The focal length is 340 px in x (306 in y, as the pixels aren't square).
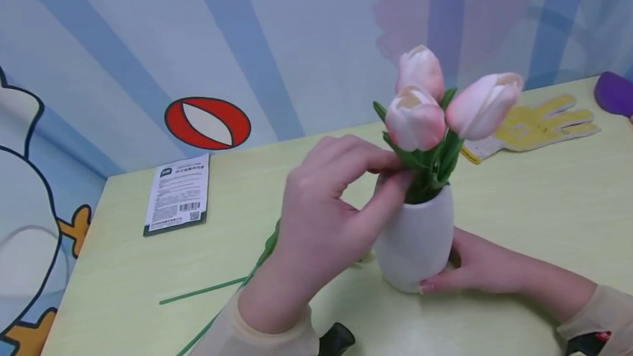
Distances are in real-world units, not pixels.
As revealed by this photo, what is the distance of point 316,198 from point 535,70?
57.1cm

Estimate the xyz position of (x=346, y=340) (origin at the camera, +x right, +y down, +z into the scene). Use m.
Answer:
(0.028, 0.168, 0.314)

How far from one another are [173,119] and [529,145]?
0.600 metres

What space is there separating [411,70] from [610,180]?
0.445m

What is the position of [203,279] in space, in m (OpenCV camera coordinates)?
(-0.168, 0.167, 0.514)

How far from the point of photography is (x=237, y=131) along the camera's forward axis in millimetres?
635

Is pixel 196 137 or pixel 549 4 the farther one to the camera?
pixel 196 137

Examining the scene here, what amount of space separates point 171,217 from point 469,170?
504mm

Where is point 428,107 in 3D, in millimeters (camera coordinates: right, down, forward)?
(62, -43, 183)

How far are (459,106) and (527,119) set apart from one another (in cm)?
45.6

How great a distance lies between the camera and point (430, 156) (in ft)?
0.815

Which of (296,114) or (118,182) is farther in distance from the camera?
(118,182)

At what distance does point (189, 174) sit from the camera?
0.649 metres

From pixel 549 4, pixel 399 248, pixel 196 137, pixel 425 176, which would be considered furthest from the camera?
pixel 196 137

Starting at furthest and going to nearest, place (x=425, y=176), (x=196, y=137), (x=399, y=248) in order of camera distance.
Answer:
1. (x=196, y=137)
2. (x=399, y=248)
3. (x=425, y=176)

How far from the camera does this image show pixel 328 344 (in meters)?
0.307

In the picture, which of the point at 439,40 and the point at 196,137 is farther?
the point at 196,137

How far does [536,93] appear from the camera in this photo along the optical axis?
0.595 meters

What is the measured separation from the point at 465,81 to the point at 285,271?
1.633 ft

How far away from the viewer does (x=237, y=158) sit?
0.658 meters

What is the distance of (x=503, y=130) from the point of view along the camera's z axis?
0.550 metres

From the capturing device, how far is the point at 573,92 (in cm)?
57.4

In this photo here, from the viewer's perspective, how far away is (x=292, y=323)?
273 millimetres
